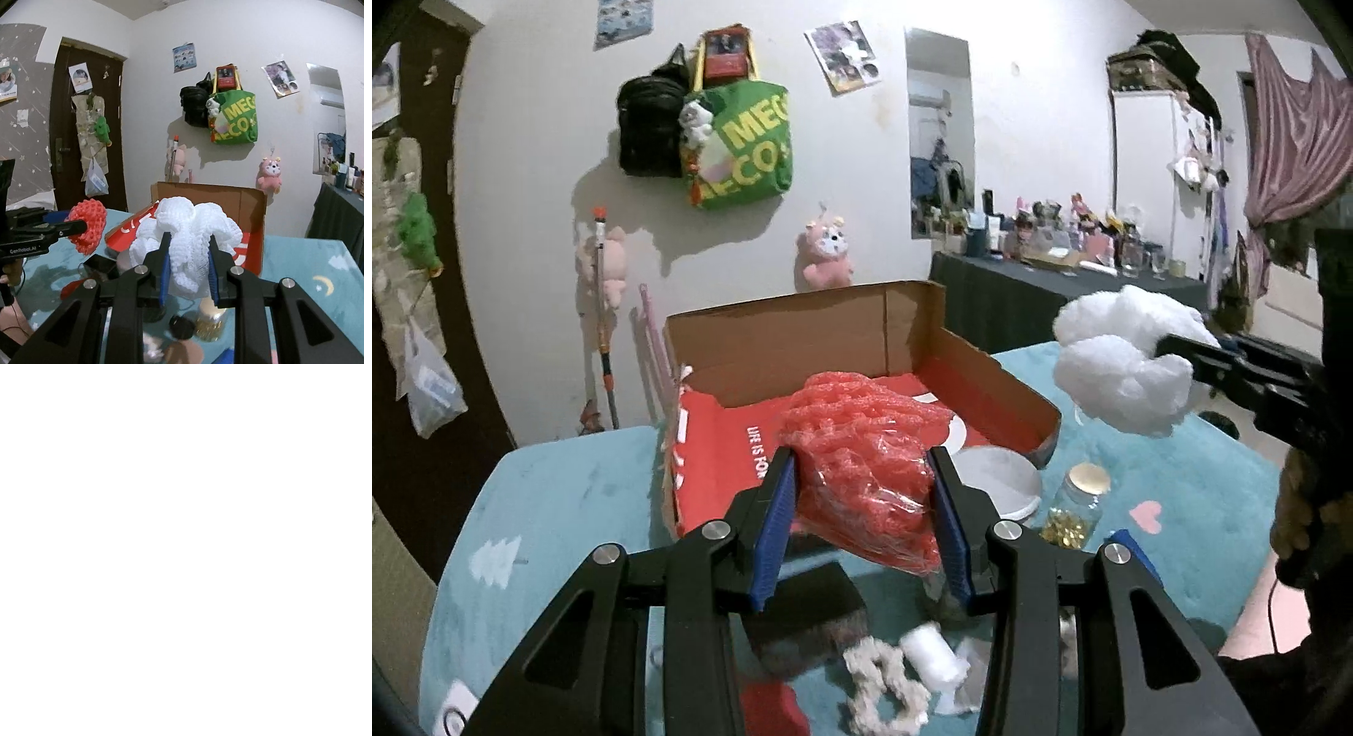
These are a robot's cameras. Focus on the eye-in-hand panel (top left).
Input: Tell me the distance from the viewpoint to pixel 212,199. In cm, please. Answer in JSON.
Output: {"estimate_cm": 51.2}
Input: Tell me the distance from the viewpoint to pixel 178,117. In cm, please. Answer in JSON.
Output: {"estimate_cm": 137.1}
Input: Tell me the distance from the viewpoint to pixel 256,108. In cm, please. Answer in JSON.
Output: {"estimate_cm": 109.2}
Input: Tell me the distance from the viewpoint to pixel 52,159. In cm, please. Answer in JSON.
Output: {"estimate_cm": 100.4}
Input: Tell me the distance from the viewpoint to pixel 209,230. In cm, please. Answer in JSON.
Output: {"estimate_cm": 10.7}
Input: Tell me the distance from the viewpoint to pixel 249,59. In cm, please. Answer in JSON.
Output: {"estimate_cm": 100.3}
